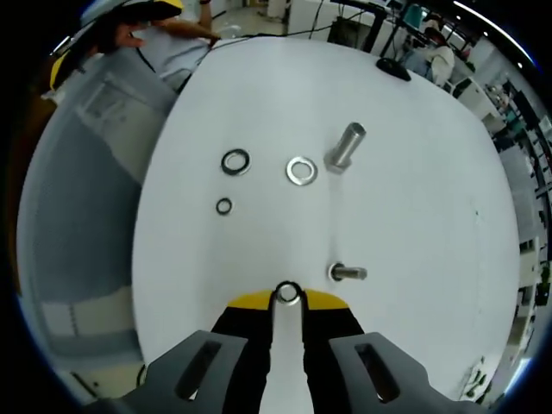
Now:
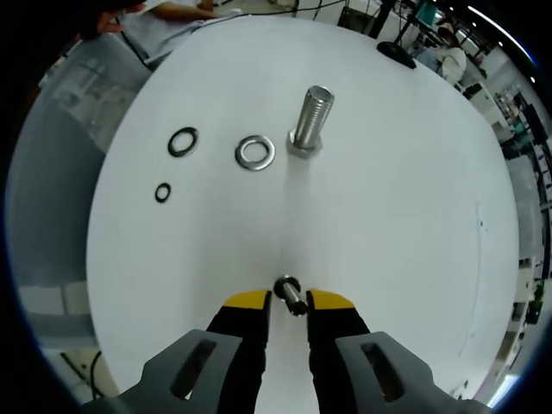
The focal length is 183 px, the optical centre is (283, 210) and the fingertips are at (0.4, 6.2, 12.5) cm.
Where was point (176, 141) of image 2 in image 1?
[228, 161]
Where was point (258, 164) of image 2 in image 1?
[305, 180]
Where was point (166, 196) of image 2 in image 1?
[228, 209]
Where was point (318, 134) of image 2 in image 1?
[350, 155]
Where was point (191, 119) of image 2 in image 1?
[237, 140]
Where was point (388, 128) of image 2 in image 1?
[394, 143]
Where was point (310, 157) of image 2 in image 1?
[342, 172]
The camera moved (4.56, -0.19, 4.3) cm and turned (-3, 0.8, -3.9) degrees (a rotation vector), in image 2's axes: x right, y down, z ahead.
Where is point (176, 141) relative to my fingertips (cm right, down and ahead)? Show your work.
Same point in image 1: (228, 161)
Lens distortion: too large to triangulate
Depth by eye ≈ 15.2 cm
Right of the camera ≈ -10.8 cm
Down from the camera ≈ -7.1 cm
Offset = (right, down, depth) - fingertips = (-10.8, -7.1, 15.2) - (0.4, 6.2, 12.5) = (-11.2, -13.3, 2.7) cm
Between the fingers? no
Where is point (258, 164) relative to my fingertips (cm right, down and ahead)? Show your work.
Same point in image 1: (305, 180)
Lens distortion: small
Corrected for the turn = (305, 180) rotated by (3, -0.8, 3.9) degrees = (305, 172)
Disparity in x = 305 - 258 = 47 px
Pixels from centre = 305 - 283 = 22 px
Depth = (focal length · move right - pixels from centre · move ahead) / disparity = (183 · 4.56 - 22 · 4.3) / 47 = (834.48 - 94.6) / 47 = 739.88 / 47 = 15.7 cm
Right of the camera ≈ -2.2 cm
Down from the camera ≈ -4.1 cm
Offset = (right, down, depth) - fingertips = (-2.2, -4.1, 15.7) - (0.4, 6.2, 12.5) = (-2.6, -10.3, 3.2) cm
Between the fingers? no
